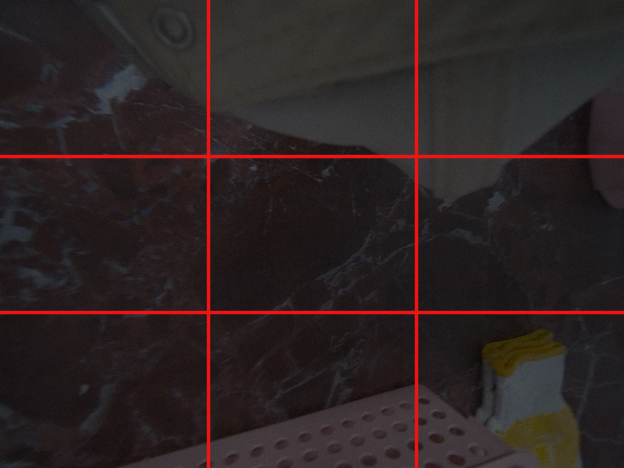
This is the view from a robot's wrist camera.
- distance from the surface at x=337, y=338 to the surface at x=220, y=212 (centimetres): 11.9
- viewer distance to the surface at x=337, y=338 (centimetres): 19.7
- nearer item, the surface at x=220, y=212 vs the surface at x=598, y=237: surface at x=220, y=212
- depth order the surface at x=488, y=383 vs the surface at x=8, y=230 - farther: surface at x=488, y=383
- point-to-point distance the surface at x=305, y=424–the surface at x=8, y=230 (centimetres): 20.5
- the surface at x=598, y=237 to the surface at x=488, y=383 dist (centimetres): 18.9
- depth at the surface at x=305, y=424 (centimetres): 17.9
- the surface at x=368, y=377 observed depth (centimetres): 20.5
